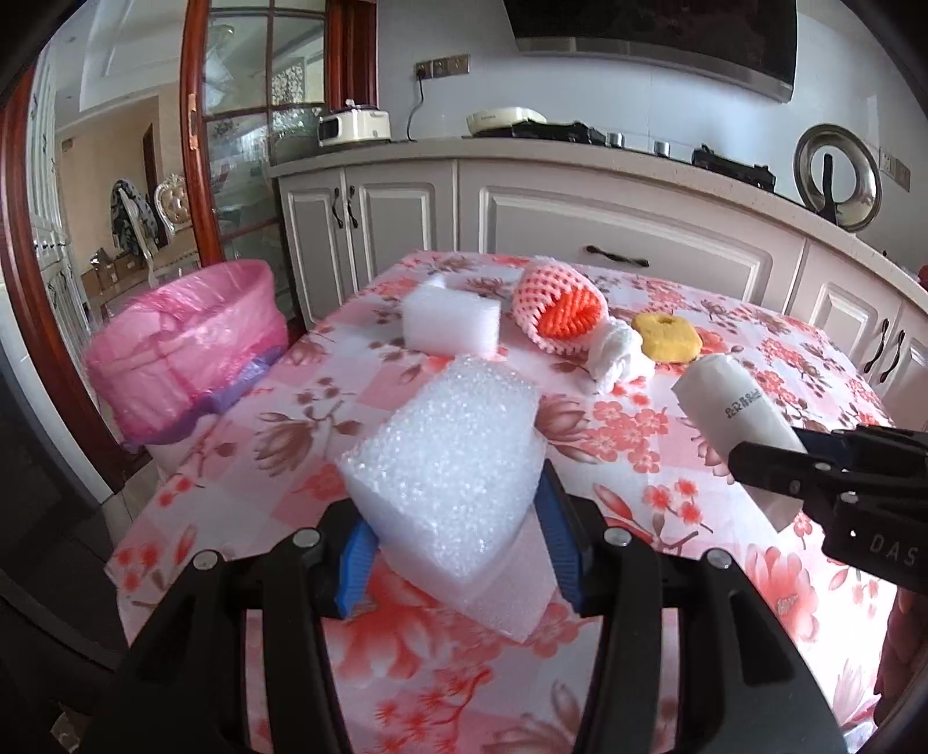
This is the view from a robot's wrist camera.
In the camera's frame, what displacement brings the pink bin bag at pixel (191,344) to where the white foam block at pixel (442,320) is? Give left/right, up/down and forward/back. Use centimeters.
right by 19.9, up by 2.1, forward by 7.0

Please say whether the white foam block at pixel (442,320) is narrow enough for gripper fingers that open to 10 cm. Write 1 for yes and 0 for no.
1

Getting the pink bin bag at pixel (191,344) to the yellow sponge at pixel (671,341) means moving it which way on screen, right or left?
right

